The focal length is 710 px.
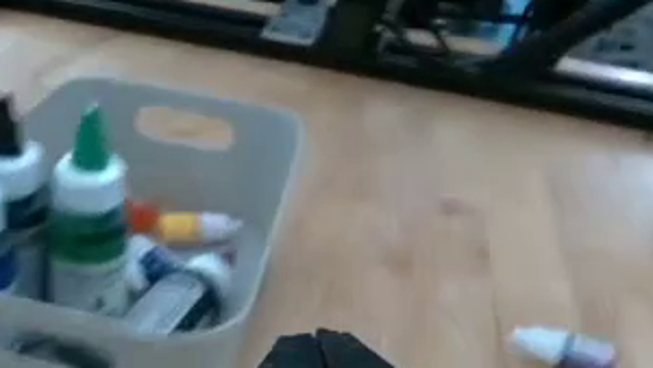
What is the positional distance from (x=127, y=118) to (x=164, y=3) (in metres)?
0.369

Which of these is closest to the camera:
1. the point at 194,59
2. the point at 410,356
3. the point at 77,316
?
the point at 77,316

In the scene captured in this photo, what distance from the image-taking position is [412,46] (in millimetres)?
712

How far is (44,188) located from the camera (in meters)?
0.281

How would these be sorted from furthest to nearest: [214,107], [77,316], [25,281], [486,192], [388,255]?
1. [486,192]
2. [388,255]
3. [214,107]
4. [25,281]
5. [77,316]

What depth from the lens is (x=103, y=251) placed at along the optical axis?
0.911 ft

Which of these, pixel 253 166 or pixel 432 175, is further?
pixel 432 175

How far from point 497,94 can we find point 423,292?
0.332 m

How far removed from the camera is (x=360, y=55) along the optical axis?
691mm

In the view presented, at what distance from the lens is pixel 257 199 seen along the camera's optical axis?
0.410 metres

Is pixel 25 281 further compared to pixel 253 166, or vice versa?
pixel 253 166

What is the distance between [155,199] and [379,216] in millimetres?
148

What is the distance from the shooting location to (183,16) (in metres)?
0.722

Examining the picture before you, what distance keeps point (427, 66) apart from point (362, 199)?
0.245m

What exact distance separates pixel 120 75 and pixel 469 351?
39.3 centimetres

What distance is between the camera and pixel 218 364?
0.248m

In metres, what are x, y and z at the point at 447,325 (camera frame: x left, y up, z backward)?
(-0.064, -0.076, -0.385)

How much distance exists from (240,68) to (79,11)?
189 mm

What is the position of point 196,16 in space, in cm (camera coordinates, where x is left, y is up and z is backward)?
(13.5, 17.2, -72.9)

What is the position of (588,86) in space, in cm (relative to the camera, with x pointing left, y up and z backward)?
(-25.2, 9.4, -72.6)

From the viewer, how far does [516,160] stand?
0.584m

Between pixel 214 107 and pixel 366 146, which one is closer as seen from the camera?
pixel 214 107

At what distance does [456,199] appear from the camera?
51.1 cm
